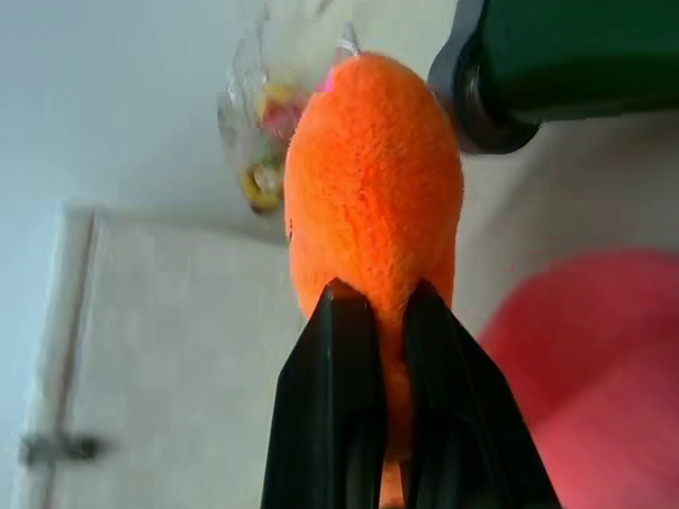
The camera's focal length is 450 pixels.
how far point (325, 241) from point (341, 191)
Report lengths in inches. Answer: approximately 0.4 in
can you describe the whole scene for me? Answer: a black two-fingered gripper is pinching a fuzzy orange plush thing in the middle of the view. around it there's a dark green object with a black end at the top right, a blurry round pinkish-red thing at the lower right, and a clear plastic bag with colourful bits inside near the top. the background is a pale surface and wall, with what looks like a white door or panel on the left.
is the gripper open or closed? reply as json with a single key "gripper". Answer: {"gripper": "closed"}
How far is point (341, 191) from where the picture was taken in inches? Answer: approximately 3.2 in
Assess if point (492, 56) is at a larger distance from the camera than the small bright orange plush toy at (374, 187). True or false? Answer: true
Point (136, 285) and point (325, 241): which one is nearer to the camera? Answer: point (325, 241)
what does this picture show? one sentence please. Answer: it's a close-up of a black gripper holding a soft orange plush item, with a few blurry objects and a pale room behind it.
